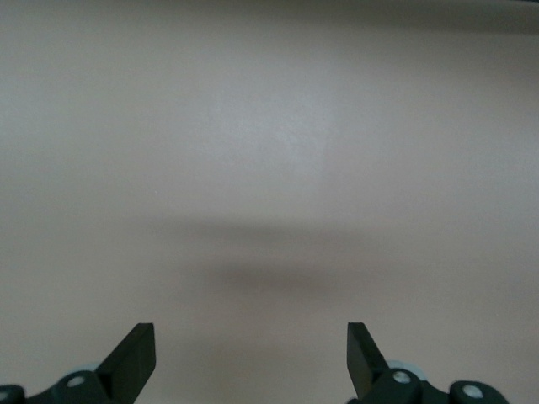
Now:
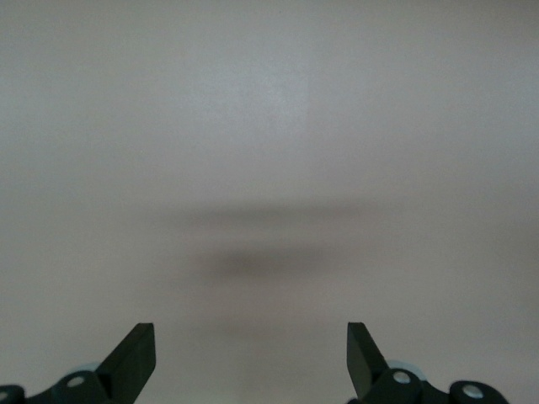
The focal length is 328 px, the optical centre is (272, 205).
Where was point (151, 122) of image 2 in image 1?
[169, 165]
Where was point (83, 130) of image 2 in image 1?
[103, 165]
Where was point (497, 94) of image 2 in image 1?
[507, 175]
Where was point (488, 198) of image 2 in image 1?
[492, 274]
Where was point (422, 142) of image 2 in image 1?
[431, 213]
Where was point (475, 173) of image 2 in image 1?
[481, 249]
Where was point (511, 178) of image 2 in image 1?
[517, 257]
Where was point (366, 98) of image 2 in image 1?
[380, 166]
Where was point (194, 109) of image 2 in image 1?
[213, 158]
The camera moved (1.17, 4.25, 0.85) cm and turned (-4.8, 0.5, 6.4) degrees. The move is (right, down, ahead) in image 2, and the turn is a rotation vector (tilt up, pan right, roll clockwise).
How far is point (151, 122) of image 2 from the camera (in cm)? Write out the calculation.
In image 1: (169, 165)
Lens distortion: small
Corrected for the turn = (169, 165) rotated by (4.8, -0.5, -6.4) degrees = (159, 149)
Shift in y = 149 - 122 = 27 px
Pixels from centre = 149 - 205 = -56 px
Depth = (focal length × move down - pixels from centre × move ahead) / shift = (328 × 4.25 - (-56) × 0.85) / 27 = (1394 - (-47.6)) / 27 = 1441.6 / 27 = 53.4 cm
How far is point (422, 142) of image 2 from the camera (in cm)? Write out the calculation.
In image 1: (431, 213)
Lens distortion: small
Corrected for the turn = (431, 213) rotated by (4.8, -0.5, -6.4) degrees = (426, 168)
Shift in y = 168 - 142 = 26 px
Pixels from centre = 168 - 205 = -37 px
Depth = (focal length × move down - pixels from centre × move ahead) / shift = (328 × 4.25 - (-37) × 0.85) / 26 = (1394 - (-31.45)) / 26 = 1425.45 / 26 = 54.8 cm
